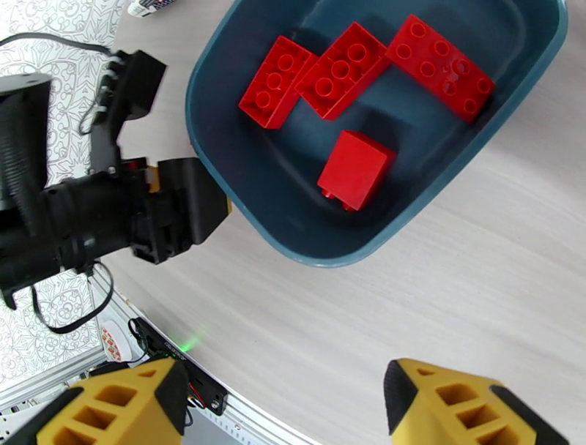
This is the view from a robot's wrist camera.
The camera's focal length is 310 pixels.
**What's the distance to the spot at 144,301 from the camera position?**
Estimated at 0.416 m.

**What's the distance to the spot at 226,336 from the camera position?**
Estimated at 0.328 m.

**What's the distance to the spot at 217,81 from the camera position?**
Estimated at 0.195 m.

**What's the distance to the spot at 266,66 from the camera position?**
Estimated at 0.197 m.

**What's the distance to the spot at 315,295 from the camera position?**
Estimated at 0.252 m.

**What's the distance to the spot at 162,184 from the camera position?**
Estimated at 0.193 m.

